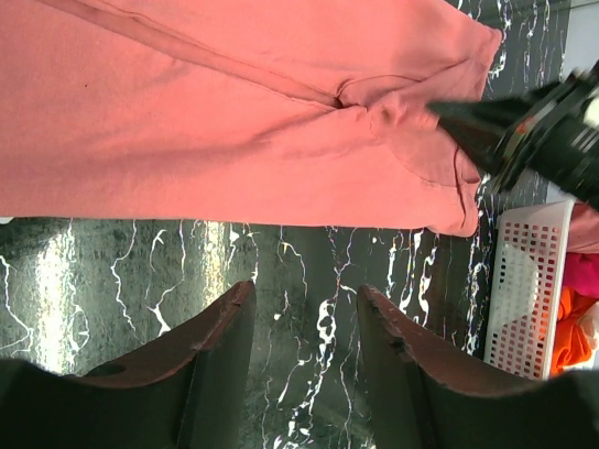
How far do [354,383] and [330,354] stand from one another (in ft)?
0.183

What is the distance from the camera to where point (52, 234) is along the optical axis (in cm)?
23.7

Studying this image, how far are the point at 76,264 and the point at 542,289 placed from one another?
54.9 centimetres

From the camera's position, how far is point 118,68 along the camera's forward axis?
0.808ft

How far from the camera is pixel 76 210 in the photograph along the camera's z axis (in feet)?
0.793

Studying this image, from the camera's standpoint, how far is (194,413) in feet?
0.253

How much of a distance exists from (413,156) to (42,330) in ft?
1.108

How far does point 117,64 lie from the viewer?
24.5cm

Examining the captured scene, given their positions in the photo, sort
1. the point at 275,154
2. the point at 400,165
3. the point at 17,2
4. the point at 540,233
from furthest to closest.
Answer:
1. the point at 540,233
2. the point at 400,165
3. the point at 275,154
4. the point at 17,2

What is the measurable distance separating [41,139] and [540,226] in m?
0.567

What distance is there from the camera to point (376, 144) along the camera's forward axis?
37.9cm

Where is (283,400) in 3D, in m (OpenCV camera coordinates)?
(-0.014, 0.154, 0.371)

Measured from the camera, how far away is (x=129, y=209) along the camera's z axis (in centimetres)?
25.8

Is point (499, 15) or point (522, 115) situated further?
point (499, 15)

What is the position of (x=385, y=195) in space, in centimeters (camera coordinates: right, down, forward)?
(8.1, -2.7, 40.0)

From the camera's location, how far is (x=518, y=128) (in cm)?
34.2

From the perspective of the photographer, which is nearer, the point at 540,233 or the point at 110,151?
the point at 110,151

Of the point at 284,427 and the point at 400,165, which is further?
the point at 400,165

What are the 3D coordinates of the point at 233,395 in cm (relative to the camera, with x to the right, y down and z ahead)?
(-1.7, 4.6, 11.4)

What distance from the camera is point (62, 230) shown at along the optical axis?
0.240m

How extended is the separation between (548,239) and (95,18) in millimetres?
552

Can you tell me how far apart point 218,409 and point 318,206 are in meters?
0.268

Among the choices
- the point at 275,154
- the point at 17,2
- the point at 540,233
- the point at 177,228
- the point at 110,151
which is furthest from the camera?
the point at 540,233
